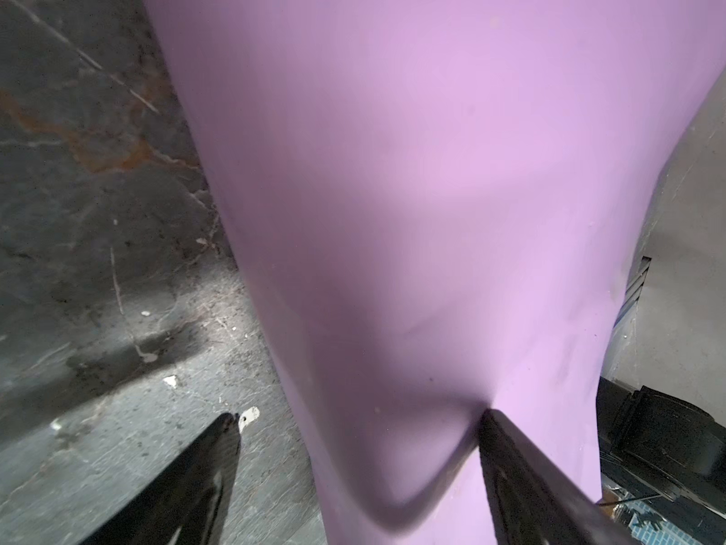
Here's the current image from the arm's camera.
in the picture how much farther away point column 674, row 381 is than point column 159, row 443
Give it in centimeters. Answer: ~49.6 centimetres
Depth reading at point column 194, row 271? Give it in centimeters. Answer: ~10.1 centimetres
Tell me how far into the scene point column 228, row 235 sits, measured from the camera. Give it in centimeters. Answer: ~10.4 centimetres
